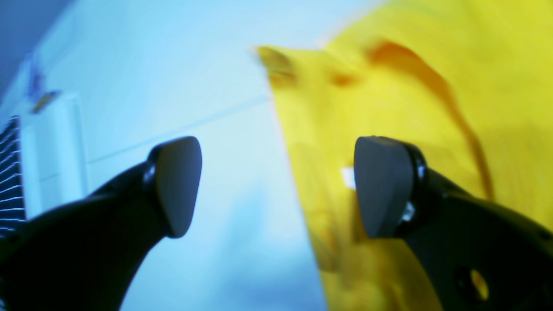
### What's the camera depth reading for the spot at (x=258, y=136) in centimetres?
18.9

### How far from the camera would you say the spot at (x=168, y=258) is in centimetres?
25.8

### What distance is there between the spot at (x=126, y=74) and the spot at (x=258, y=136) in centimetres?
20.6

